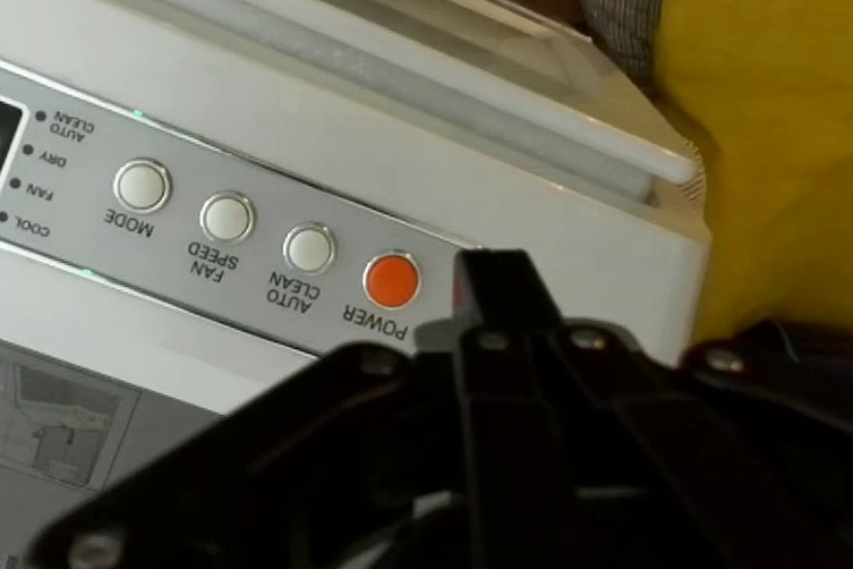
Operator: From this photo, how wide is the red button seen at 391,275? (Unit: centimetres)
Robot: about 1.7cm
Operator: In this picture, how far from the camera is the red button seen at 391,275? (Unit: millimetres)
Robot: about 253mm
